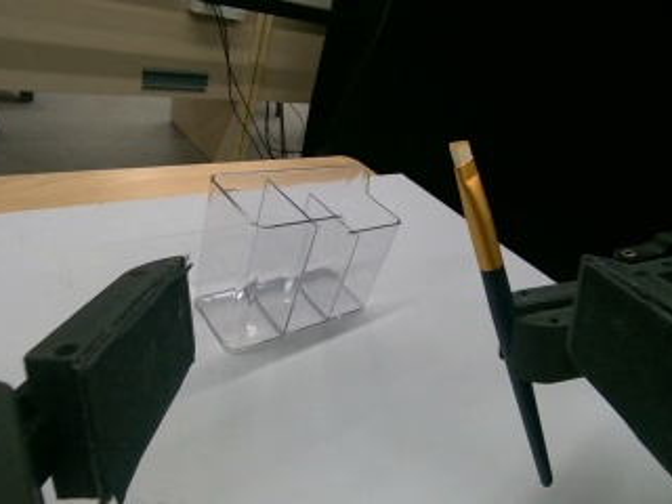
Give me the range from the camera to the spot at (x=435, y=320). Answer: 392 mm
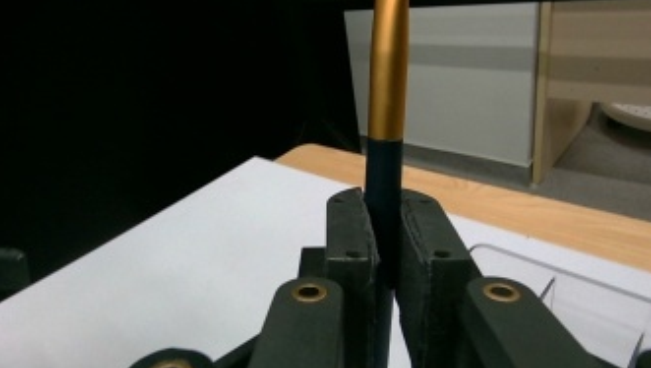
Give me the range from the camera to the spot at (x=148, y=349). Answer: 351 mm
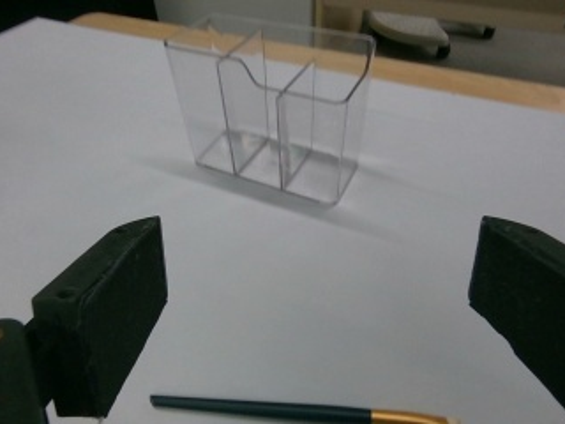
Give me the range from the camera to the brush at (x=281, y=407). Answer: 183 mm
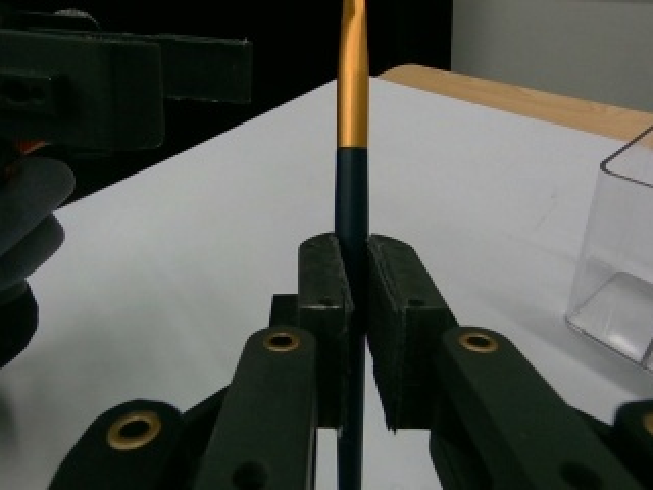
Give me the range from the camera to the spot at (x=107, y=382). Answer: 272 mm
